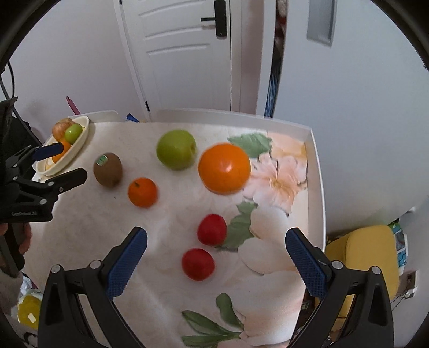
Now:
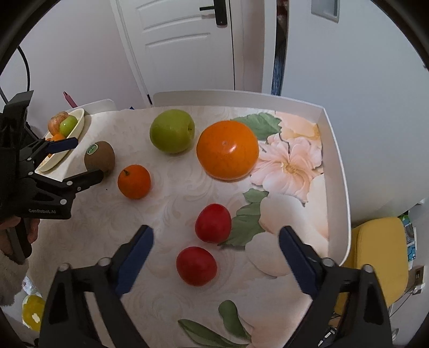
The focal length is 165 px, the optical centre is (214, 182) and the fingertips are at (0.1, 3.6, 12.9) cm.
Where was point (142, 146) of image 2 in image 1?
[147, 159]
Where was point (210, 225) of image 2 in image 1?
[209, 231]
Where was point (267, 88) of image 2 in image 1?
[262, 100]
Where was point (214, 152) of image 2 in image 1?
[213, 170]
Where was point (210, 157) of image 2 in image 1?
[210, 174]
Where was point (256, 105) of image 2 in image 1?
[250, 126]
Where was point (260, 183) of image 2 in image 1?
[251, 196]
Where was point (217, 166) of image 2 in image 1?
[215, 182]
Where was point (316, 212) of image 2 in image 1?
[299, 222]
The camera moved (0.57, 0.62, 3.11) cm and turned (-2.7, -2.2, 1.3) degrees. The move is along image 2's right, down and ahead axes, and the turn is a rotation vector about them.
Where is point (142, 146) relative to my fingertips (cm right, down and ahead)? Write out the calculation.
In image 1: (147, 159)
Lens distortion: too large to triangulate
Depth by eye ≈ 21.5 cm
Right of the camera ≈ -10.3 cm
Down from the camera ≈ -5.1 cm
From the fingertips = (right, down, depth) - fingertips = (-10.3, -5.1, 21.5) - (0.1, 3.6, 12.9) = (-10.4, -8.7, 8.6) cm
Would the fingertips close on that exact spot? no
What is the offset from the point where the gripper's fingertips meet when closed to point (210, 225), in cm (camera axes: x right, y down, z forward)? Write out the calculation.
In image 1: (209, 231)
Lens distortion: small
Without the rotation = (209, 231) rotated by (2.7, 2.2, -1.3) degrees = (216, 223)
Shift in x = 216 - 210 = 6 px, too small to triangulate
Depth by eye ≈ 12.6 cm
Right of the camera = (x - centre x) · depth / focal length = (210 - 214) · 12.6 / 165 = -0.3 cm
Down from the camera = (y - centre y) · depth / focal length = (225 - 182) · 12.6 / 165 = 3.3 cm
From the fingertips = (right, down, depth) - fingertips = (-0.3, 3.3, 12.6) - (0.1, 3.6, 12.9) = (-0.4, -0.3, -0.3) cm
Would the fingertips close on that exact spot? yes
